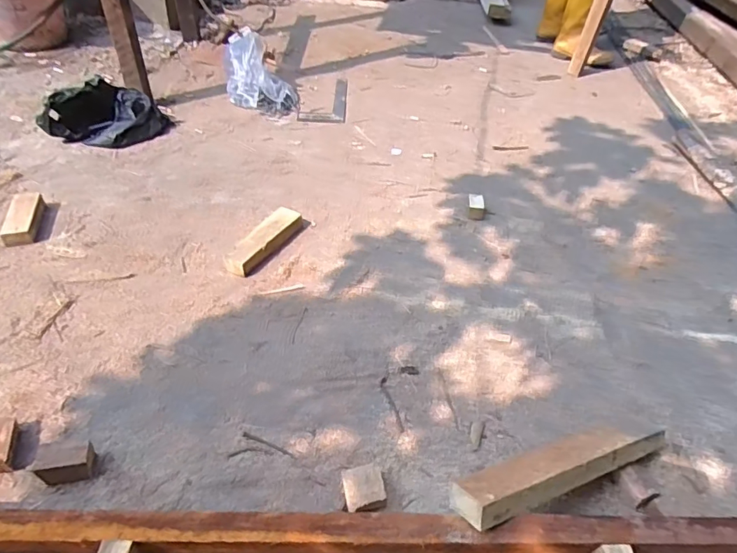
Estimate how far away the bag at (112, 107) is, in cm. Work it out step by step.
Endpoints: (42, 104), (173, 123)
True size ≈ 37.0 cm
Size in pixels = √((173 - 42)² + (123 - 104)²) = 132 px
Focal length ≈ 490 px
Depth = focal length × true size / size in pixels = 490 × 37.0 / 132 = 137.3 cm
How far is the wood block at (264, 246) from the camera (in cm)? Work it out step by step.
Endpoints: (228, 271), (297, 211)
True size ≈ 20.6 cm
Size in pixels = √((297 - 228)² + (271 - 211)²) = 91 px
Depth = focal length × true size / size in pixels = 490 × 20.6 / 91 = 110.9 cm
